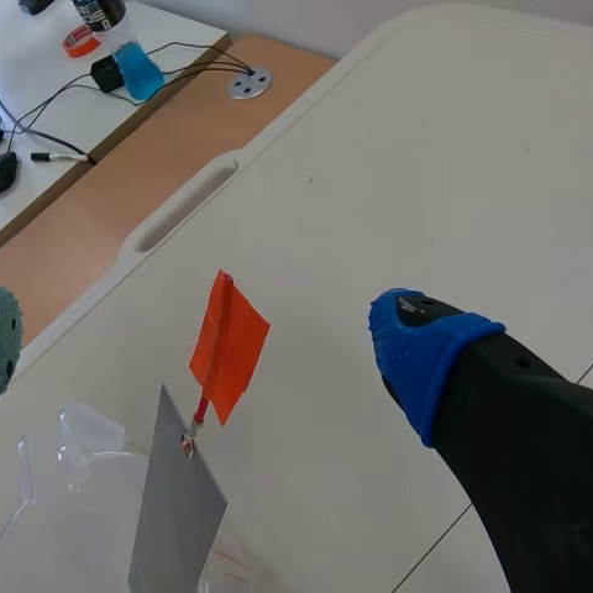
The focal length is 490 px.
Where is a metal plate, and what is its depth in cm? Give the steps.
Pixel: (246, 87)
Endpoints: (230, 92), (271, 75)
Apparent size = √((271 - 230)² + (92 - 75)²) = 44 px
Actual size ≈ 7.2 cm
Distance from the camera = focal length · actual size / apparent size = 490 · 7.2 / 44 = 80.2 cm
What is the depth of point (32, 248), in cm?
77.2
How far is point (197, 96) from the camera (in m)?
0.826
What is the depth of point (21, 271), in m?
0.754
